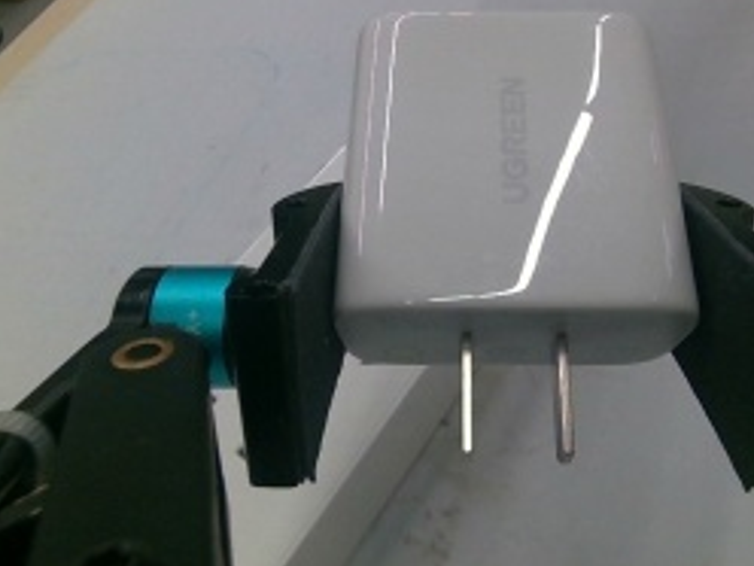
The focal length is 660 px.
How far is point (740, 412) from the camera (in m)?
0.071
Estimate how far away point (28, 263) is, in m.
0.305
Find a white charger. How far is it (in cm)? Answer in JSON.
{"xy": [515, 244], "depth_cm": 7.6}
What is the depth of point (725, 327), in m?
0.074
